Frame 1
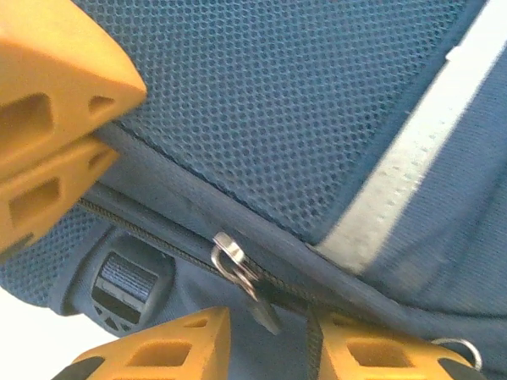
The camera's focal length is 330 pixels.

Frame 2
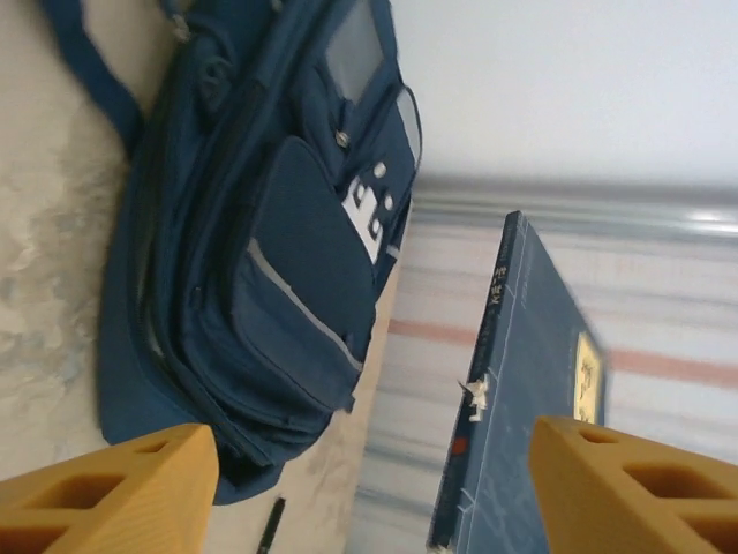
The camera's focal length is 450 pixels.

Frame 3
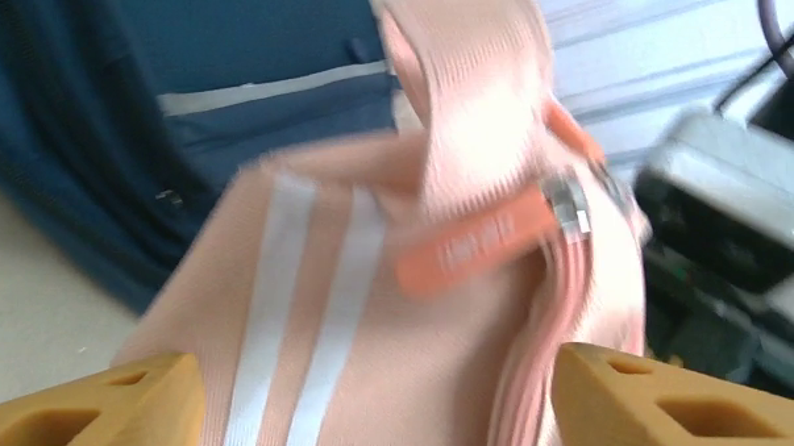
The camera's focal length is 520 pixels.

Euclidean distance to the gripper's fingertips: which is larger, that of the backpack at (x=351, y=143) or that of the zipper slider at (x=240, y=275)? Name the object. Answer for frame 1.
The backpack
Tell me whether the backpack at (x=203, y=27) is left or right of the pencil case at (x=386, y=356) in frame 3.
Left
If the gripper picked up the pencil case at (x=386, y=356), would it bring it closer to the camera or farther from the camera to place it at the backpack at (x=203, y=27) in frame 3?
Farther
